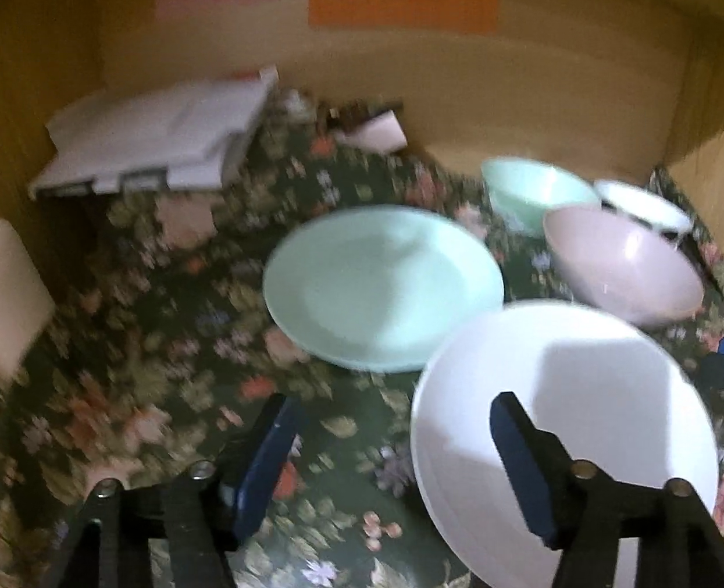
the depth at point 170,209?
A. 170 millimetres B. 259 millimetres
B.
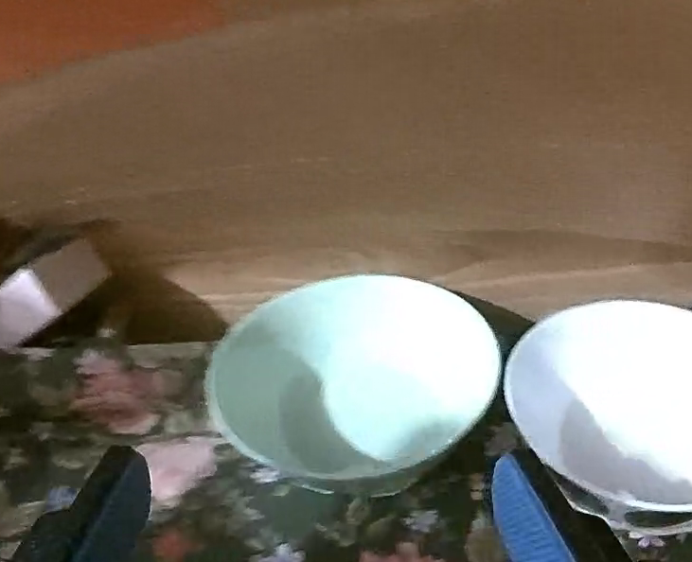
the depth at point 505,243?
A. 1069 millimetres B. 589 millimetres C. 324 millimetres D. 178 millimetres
C.
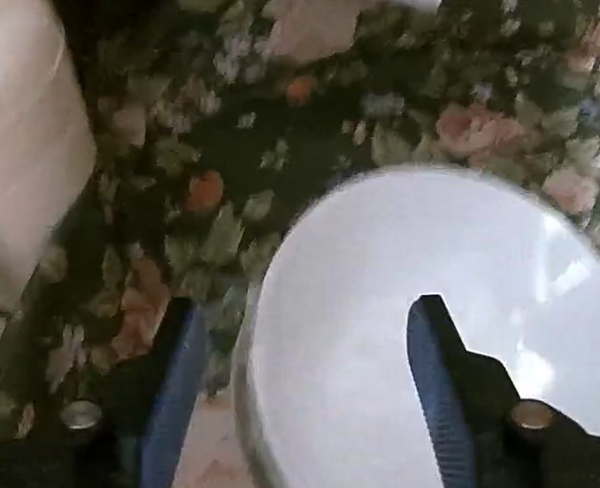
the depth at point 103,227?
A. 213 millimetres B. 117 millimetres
A.
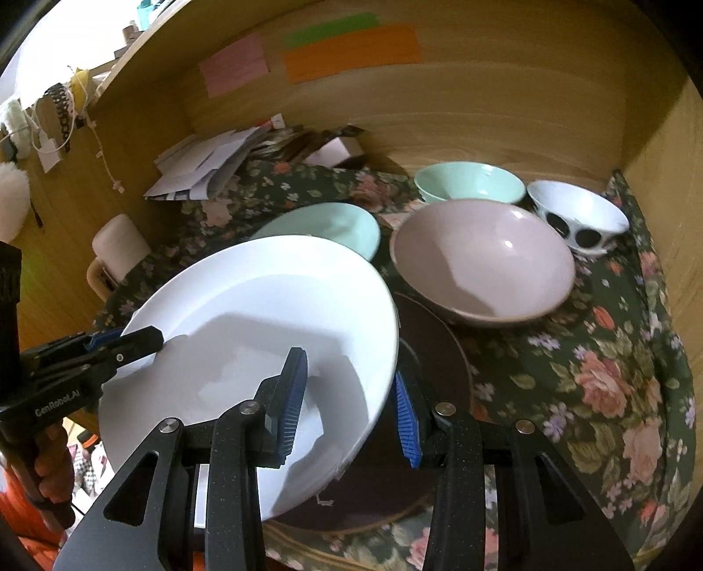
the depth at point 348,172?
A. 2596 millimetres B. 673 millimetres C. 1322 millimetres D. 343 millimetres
D.
